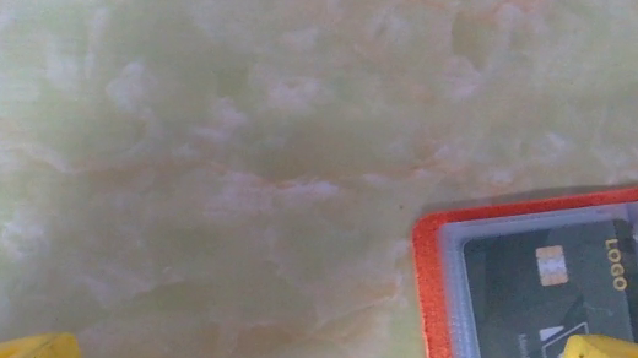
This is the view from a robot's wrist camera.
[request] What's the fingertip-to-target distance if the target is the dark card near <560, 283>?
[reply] 3.3 inches
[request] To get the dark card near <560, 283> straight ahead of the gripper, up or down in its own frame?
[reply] down
